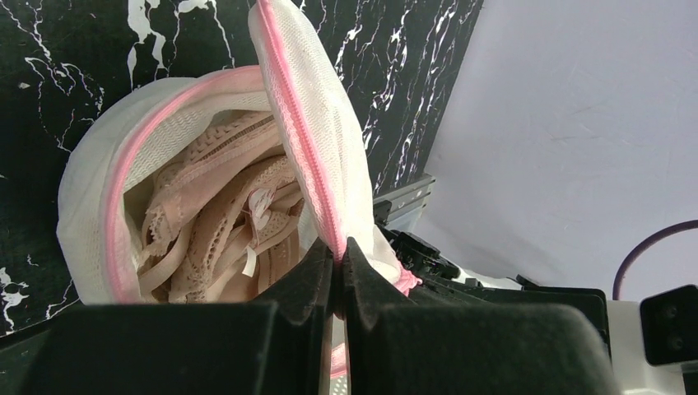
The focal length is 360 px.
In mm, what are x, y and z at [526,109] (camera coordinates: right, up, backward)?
(311, 155, -598)

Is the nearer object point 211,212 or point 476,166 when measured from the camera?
point 211,212

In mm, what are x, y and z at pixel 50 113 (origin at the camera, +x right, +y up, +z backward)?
(-140, 42, -168)

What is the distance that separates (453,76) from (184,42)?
484 millimetres

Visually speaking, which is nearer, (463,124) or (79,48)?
(79,48)

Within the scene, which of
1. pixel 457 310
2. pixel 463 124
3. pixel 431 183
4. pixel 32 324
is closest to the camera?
pixel 457 310

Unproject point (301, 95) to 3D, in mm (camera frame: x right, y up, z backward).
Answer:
(-13, 34, -115)

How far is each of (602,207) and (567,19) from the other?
0.985 feet

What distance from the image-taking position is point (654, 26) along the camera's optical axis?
1.605ft

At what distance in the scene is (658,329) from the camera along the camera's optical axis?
0.209m

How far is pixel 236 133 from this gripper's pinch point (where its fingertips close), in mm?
73

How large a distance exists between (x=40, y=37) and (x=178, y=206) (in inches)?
3.66

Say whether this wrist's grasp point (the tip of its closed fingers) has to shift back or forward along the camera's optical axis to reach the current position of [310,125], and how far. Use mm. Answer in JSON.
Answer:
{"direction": "back", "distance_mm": 34}

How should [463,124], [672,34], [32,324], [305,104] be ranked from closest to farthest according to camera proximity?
[305,104] → [32,324] → [672,34] → [463,124]

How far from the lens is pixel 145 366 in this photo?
3.0cm

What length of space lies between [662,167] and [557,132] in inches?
5.77

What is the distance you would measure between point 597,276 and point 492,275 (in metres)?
0.169

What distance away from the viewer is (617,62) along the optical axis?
0.518 m

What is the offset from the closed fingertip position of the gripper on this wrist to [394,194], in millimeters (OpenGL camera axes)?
(90, 28, -450)

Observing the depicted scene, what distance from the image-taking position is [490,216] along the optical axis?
0.671m

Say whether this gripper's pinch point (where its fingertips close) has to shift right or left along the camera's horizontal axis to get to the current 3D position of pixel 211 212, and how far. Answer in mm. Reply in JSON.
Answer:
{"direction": "left", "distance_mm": 66}

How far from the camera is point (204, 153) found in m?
0.173

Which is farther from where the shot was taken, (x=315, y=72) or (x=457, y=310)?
(x=315, y=72)

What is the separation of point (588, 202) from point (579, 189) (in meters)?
0.023

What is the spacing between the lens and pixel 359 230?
0.481 ft

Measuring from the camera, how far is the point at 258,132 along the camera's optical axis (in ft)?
0.557

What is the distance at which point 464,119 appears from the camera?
0.660 metres
